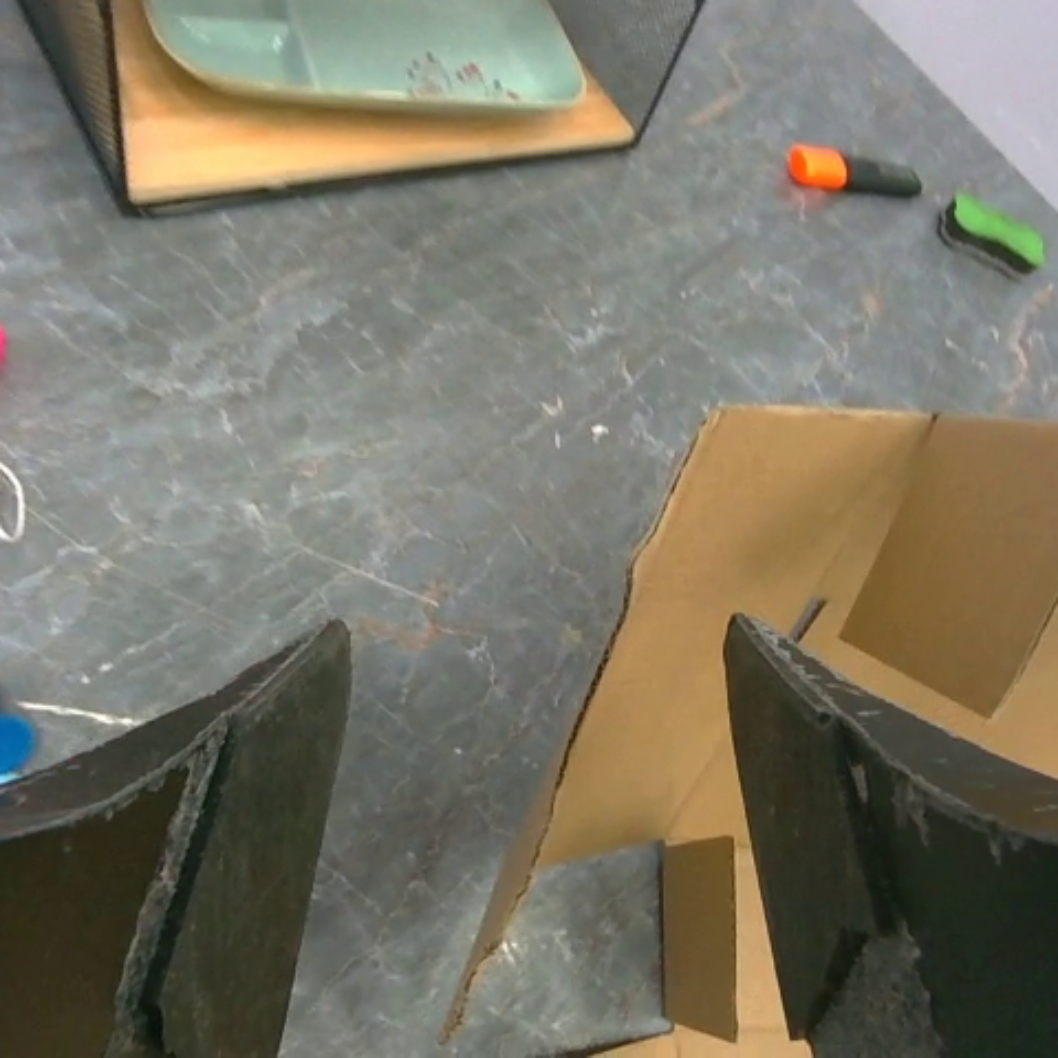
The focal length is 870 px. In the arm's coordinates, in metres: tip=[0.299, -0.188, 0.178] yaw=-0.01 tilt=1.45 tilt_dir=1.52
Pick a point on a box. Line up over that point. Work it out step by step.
Box: at (1006, 578)
Going straight down, the gripper lands at: (391, 849)
Error right in the image ~ 0.094 m
Error up in the image ~ 0.020 m
Image right, in the arm's axes = (cos(yaw), sin(yaw)) = (cos(-0.01), sin(-0.01)) = (1.000, -0.010)
Image up, in the arm's axes = (-sin(yaw), cos(yaw)) = (0.010, 1.000)
Move = error right * image right + error up * image up = 0.094 * (1.000, -0.010) + 0.020 * (0.010, 1.000) = (0.094, 0.019) m
Goal = tip + move = (0.299, -0.188) + (0.094, 0.019) = (0.393, -0.169) m
Distance to move = sqrt(0.094**2 + 0.019**2) = 0.096 m
Lined up before moving (within 0.02 m)? 0.096 >= 0.02, so no
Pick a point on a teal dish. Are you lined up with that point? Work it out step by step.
Teal dish: at (461, 56)
Going straight down, the gripper lands at: (391, 849)
Error right in the image ~ -0.006 m (as if seen from straight overhead; perspective puts the point's pixel right of the landing spot)
Error up in the image ~ 0.409 m
Image right, in the arm's axes = (cos(yaw), sin(yaw)) = (cos(-0.01), sin(-0.01)) = (1.000, -0.010)
Image up, in the arm's axes = (-sin(yaw), cos(yaw)) = (0.010, 1.000)
Move = error right * image right + error up * image up = -0.006 * (1.000, -0.010) + 0.409 * (0.010, 1.000) = (-0.002, 0.409) m
Goal = tip + move = (0.299, -0.188) + (-0.002, 0.409) = (0.297, 0.221) m
Distance to move = sqrt((-0.002)**2 + 0.409**2) = 0.409 m
Lined up (within 0.02 m)? 0.409 >= 0.02, so no
